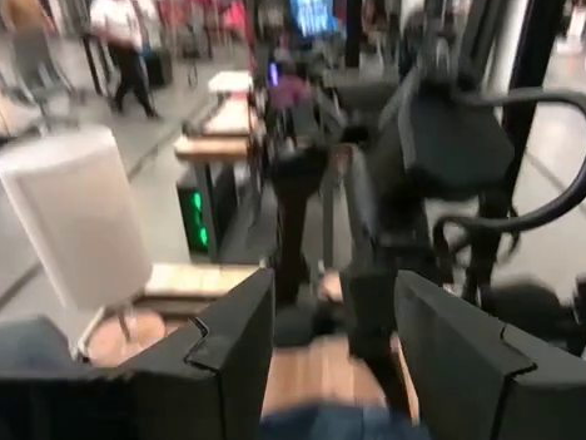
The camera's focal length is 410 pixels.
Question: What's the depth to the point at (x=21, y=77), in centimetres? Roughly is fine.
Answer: Estimated at 417 centimetres.

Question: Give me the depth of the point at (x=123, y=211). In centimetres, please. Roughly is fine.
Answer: About 61 centimetres from the camera.

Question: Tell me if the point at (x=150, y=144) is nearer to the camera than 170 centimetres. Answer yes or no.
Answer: no

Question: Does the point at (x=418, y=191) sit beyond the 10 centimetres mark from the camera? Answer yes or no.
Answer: yes

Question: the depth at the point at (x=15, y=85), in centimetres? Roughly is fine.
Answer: I'd estimate 418 centimetres.

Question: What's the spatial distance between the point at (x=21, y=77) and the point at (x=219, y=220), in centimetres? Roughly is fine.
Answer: The distance is about 342 centimetres.

